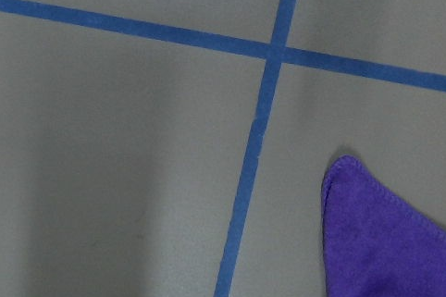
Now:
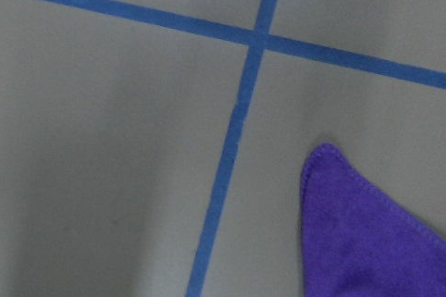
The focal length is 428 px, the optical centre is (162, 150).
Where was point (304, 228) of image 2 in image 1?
[326, 238]
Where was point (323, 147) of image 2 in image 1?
[343, 159]
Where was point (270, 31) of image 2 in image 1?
[287, 44]
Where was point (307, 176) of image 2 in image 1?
[328, 187]
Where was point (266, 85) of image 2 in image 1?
[284, 98]
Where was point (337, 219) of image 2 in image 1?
[359, 229]
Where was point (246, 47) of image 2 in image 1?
[263, 61]
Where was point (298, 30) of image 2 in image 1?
[316, 41]
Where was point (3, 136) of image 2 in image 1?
[26, 158]
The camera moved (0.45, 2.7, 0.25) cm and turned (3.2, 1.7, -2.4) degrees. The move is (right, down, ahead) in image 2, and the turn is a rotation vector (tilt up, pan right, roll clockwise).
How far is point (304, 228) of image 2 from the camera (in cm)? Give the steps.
In image 1: (326, 238)
Lens distortion: small
Corrected for the turn = (326, 238) rotated by (-3.2, -1.7, 2.4) degrees = (309, 269)
Parallax in y = 269 − 228 = 41 px
Pixels from centre = 269 − 150 = 119 px
Depth = (focal length × move down − pixels from centre × move ahead) / parallax = (428 × 2.7 − 119 × 0.25) / 41 = (1155.6 − 29.75) / 41 = 1125.85 / 41 = 27.5 cm
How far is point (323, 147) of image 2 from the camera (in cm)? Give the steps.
In image 1: (343, 159)
Lens distortion: small
Corrected for the turn = (343, 159) rotated by (-3.2, -1.7, 2.4) degrees = (328, 190)
Parallax in y = 190 − 147 = 43 px
Pixels from centre = 190 − 150 = 40 px
Depth = (focal length × move down − pixels from centre × move ahead) / parallax = (428 × 2.7 − 40 × 0.25) / 43 = (1155.6 − 10) / 43 = 1145.6 / 43 = 26.6 cm
